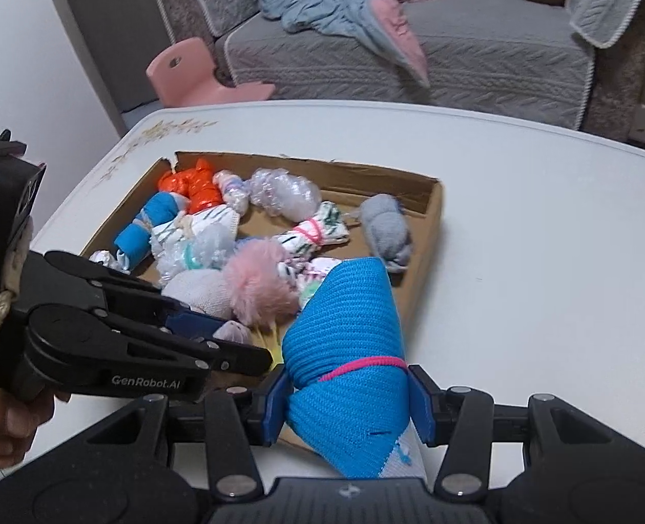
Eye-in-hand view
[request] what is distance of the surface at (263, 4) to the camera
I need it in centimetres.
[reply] 114.7 centimetres.
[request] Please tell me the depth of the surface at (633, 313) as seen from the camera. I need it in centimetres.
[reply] 23.1 centimetres.
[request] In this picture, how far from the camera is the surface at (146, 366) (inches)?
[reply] 5.9 inches.
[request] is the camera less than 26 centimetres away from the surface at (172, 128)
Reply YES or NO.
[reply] NO.
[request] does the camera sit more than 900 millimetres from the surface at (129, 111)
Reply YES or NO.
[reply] YES.
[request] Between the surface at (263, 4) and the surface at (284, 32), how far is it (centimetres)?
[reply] 22.6 centimetres.
